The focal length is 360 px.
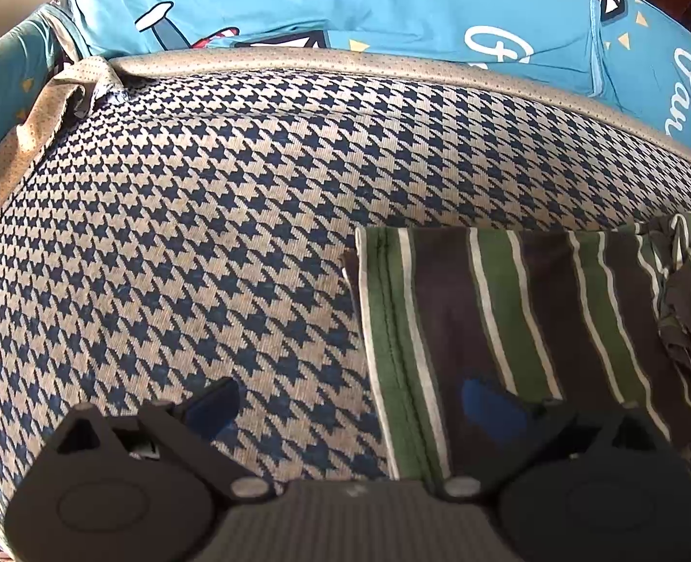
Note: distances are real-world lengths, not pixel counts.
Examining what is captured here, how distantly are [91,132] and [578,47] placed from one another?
556 mm

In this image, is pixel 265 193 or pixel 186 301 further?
pixel 265 193

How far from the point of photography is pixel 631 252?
21.4 centimetres

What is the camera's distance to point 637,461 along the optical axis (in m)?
0.052

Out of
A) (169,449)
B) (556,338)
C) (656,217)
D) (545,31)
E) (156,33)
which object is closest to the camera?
(169,449)

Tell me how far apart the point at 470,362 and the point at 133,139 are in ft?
1.100

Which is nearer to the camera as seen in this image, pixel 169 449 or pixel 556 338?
pixel 169 449

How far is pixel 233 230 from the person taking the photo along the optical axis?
0.780ft

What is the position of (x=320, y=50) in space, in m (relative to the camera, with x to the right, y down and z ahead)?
(-0.029, -0.247, 0.328)

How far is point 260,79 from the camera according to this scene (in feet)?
1.075

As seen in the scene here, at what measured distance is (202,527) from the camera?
1.85 inches

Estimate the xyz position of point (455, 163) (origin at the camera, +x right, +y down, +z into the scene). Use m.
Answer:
(0.086, -0.094, 0.266)

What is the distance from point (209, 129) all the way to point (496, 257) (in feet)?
0.823

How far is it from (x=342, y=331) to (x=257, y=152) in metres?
0.163

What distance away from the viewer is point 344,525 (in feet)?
0.165

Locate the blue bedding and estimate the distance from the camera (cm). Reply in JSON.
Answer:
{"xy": [396, 7], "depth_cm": 30.1}

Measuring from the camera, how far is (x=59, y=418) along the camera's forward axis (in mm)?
159

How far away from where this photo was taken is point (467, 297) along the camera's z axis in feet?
0.664

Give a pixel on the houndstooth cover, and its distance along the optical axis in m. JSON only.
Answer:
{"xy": [179, 229], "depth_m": 0.235}
